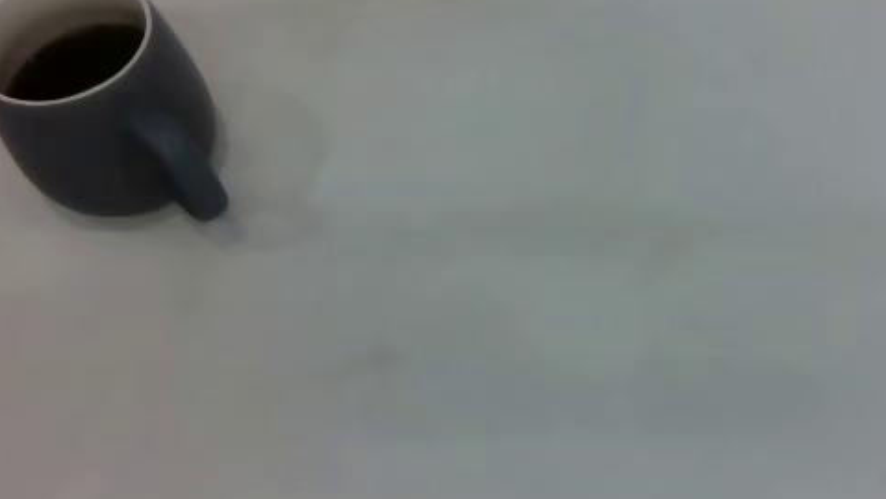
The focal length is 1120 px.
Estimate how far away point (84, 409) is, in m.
0.51
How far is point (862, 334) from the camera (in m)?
0.53
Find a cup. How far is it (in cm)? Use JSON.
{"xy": [93, 117], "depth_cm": 49.3}
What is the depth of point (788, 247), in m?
0.55
